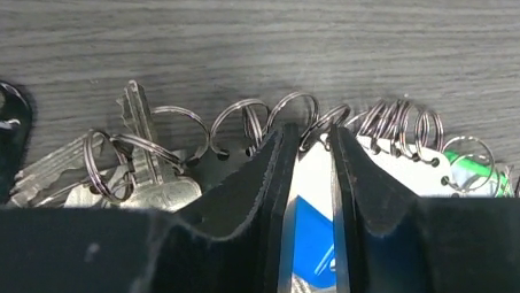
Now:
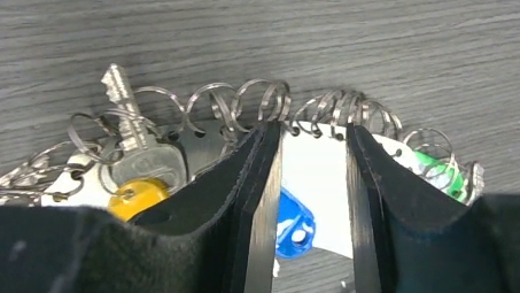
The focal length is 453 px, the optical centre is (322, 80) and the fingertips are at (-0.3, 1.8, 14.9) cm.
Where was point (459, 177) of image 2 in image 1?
[505, 183]
